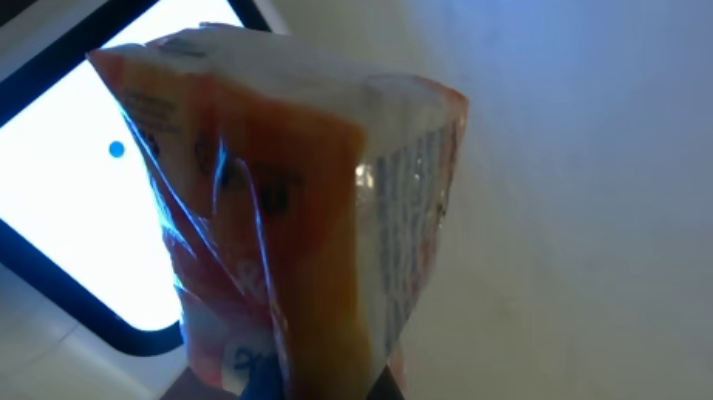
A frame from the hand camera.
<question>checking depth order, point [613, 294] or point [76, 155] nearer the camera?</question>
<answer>point [76, 155]</answer>
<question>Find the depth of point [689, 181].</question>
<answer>approximately 173 millimeters</answer>
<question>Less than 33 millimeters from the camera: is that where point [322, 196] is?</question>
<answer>nope</answer>
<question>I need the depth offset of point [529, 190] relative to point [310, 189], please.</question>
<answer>approximately 133 millimeters</answer>
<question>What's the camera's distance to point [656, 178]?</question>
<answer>approximately 176 millimeters</answer>
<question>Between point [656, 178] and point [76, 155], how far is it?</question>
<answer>approximately 177 millimeters</answer>
